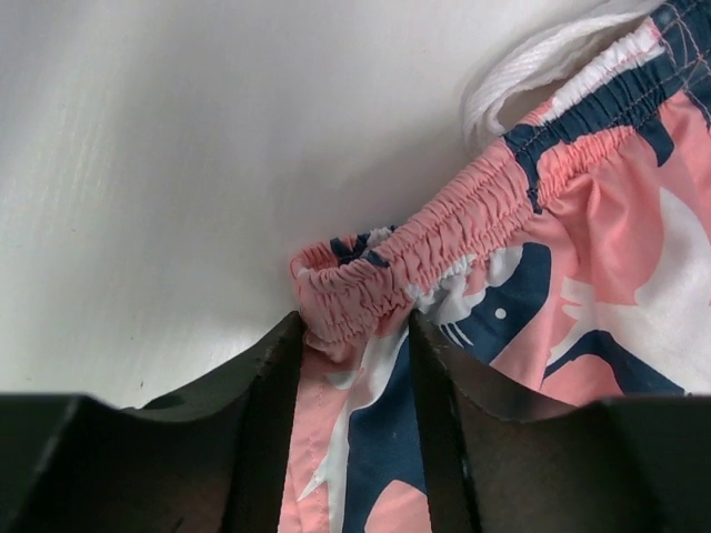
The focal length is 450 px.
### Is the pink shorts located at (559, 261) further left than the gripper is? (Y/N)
N

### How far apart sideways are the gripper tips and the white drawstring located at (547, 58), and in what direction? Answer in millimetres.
63mm to the right

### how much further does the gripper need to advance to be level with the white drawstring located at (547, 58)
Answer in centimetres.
about 6.1cm

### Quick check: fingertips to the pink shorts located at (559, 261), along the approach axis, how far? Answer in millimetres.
about 15mm

